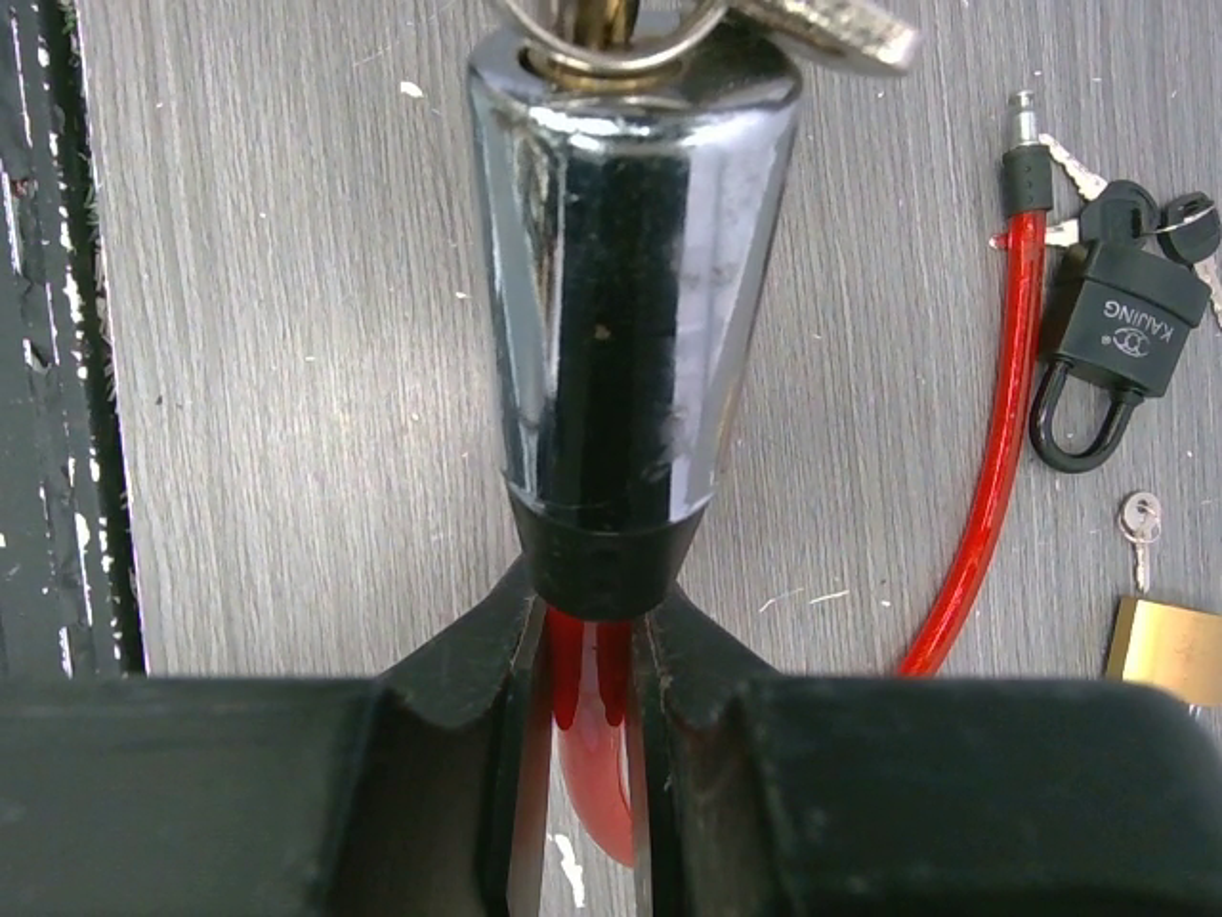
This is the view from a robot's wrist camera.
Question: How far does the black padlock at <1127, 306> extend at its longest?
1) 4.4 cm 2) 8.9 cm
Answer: 2

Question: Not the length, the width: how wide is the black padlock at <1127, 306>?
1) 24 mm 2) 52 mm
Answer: 2

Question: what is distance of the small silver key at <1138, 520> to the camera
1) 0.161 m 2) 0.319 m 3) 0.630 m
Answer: 2

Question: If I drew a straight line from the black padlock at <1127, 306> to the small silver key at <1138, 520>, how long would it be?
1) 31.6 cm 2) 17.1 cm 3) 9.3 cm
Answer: 3

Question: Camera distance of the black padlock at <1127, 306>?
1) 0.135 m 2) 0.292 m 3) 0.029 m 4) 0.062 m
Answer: 2

